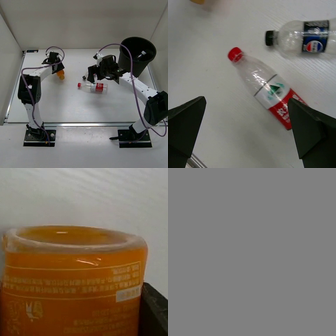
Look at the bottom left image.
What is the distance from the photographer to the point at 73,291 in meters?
0.107

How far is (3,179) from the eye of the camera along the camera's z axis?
7.23 inches

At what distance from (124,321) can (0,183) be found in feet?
0.353

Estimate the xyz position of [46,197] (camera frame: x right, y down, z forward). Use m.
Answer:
(-0.021, -0.031, 0.191)

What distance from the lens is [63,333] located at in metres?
0.109

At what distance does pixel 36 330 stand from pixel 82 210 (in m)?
0.101

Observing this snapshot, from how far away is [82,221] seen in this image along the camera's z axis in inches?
7.83

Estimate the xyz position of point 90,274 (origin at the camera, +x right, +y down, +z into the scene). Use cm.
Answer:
(0.2, 0.7, 10.7)

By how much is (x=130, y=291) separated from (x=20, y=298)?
0.037 m

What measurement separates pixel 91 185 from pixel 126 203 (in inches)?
0.95

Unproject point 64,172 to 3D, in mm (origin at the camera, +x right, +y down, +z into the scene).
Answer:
(-11, -44, 191)

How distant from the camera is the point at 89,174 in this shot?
19.5 cm

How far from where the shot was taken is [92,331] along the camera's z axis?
11.0cm

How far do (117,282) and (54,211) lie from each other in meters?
0.092

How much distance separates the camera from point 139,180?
0.668 ft

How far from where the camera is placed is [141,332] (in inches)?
5.01

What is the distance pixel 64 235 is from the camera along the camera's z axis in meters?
0.162

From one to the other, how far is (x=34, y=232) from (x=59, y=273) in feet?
0.199
